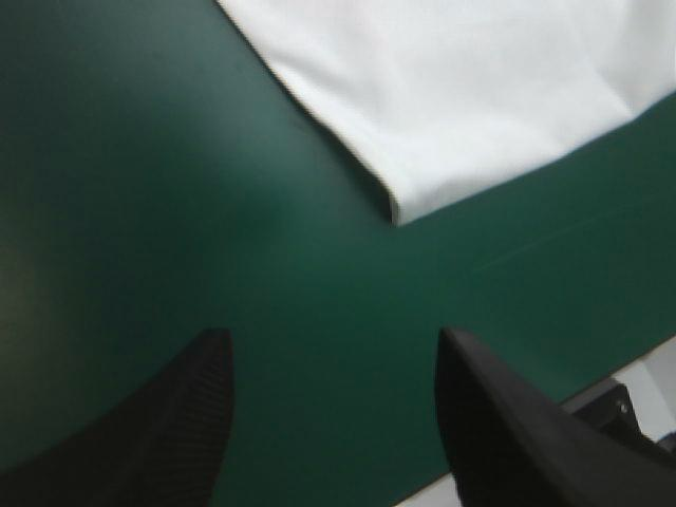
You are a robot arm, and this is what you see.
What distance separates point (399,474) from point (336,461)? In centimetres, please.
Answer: 3.6 centimetres
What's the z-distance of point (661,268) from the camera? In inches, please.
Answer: 11.2 inches
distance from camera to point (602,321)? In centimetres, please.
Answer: 28.2 centimetres
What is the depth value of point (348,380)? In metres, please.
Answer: 0.247 metres
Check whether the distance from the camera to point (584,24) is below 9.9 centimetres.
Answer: no
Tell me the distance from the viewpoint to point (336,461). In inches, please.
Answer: 9.9 inches
